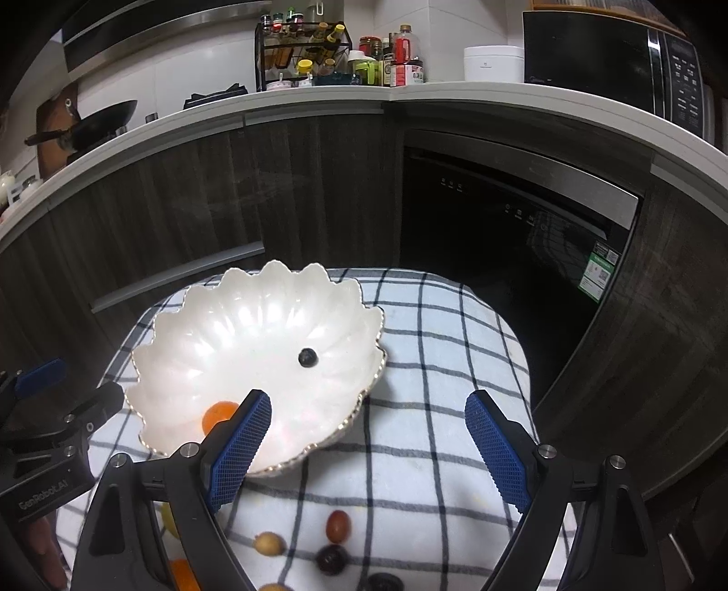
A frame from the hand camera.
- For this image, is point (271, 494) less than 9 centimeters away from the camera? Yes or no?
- No
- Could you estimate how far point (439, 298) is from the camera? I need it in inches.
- 15.8 inches
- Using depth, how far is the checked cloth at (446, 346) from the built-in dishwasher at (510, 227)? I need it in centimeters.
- 28.8 centimeters
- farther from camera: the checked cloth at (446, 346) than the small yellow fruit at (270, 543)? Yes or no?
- Yes
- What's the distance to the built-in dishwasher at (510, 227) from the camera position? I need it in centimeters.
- 45.7 centimeters
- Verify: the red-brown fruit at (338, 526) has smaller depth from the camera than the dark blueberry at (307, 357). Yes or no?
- Yes
